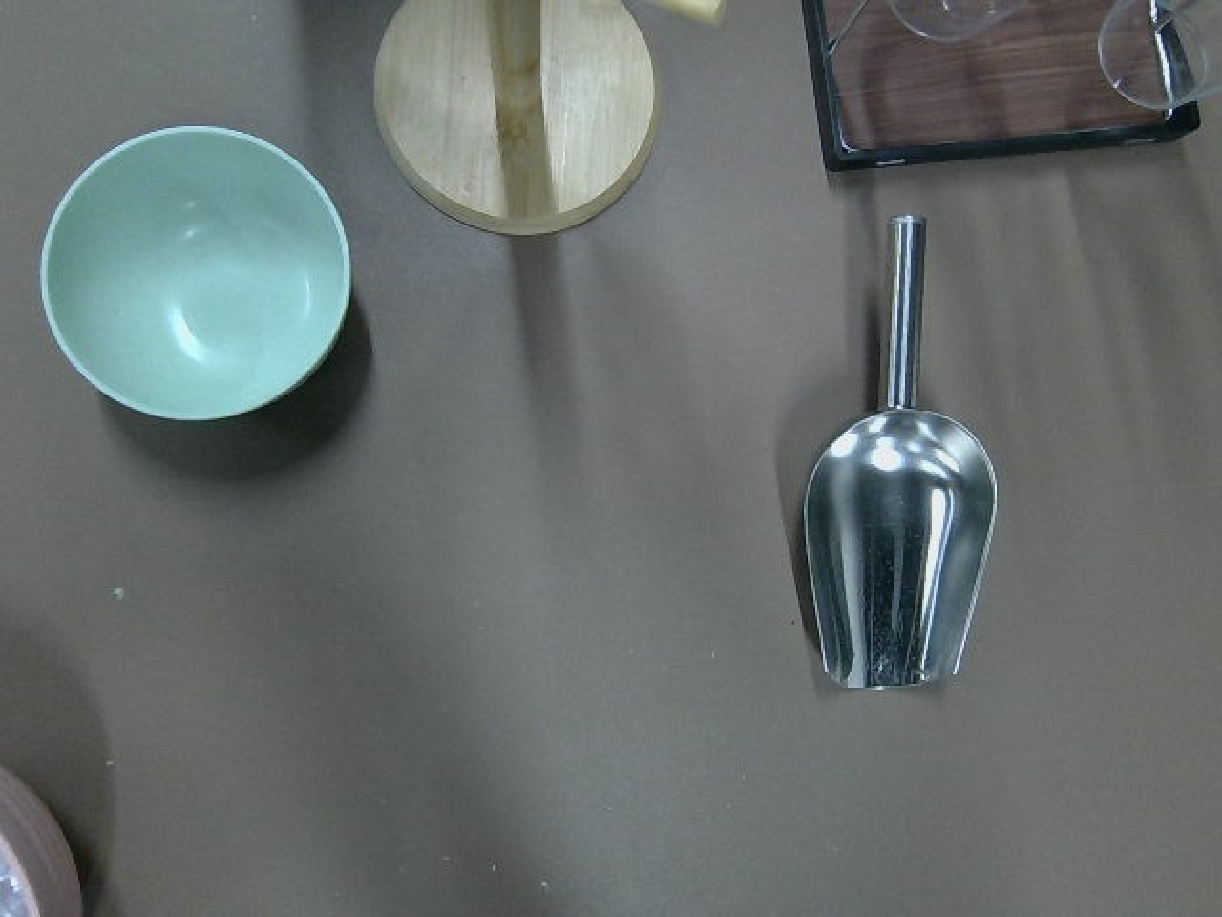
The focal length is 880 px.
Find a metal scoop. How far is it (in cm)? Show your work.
Location: (902, 495)
Edge pixels: (834, 441), (994, 473)
Span in the image = √((994 - 834)² + (473 - 441)²) = 163 px
Physical span ≈ 8.0 cm
Distance = focal length × physical span / span in the image = 880 × 8.0 / 163 = 43.2 cm
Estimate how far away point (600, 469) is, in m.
0.46
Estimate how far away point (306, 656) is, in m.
0.44
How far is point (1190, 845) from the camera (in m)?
0.47
